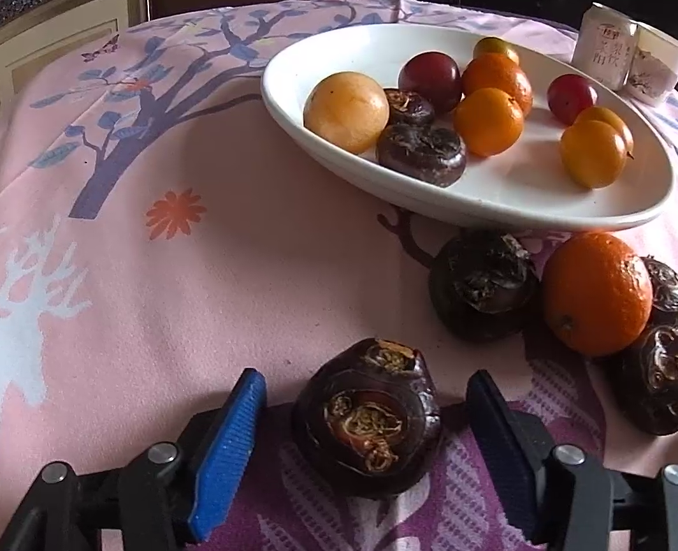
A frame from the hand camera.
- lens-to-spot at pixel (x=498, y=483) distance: 8 centimetres.
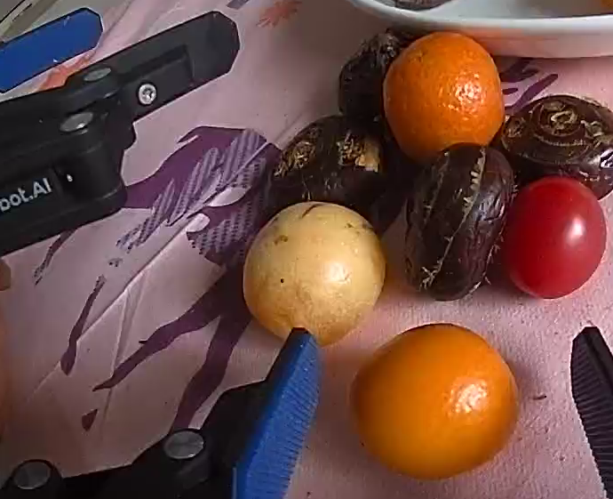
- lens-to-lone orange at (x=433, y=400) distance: 11 centimetres.
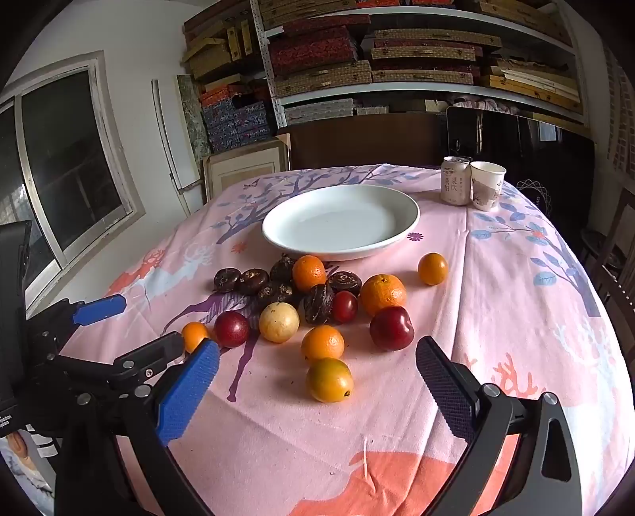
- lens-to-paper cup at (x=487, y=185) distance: 35 centimetres.
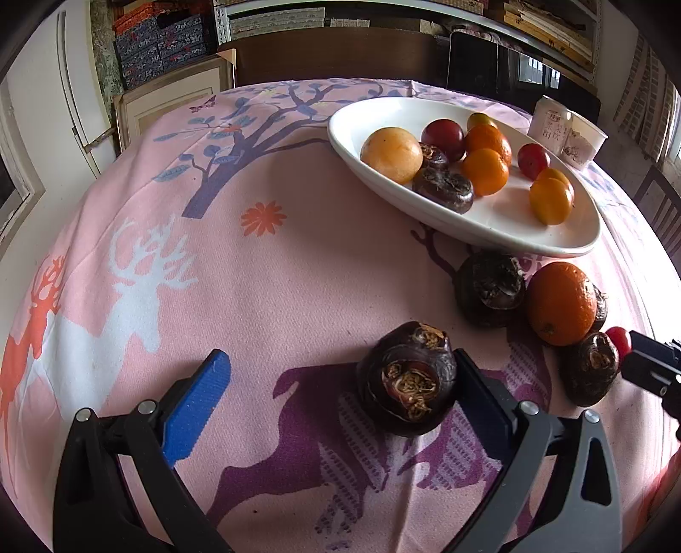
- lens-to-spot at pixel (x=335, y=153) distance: 21 centimetres.
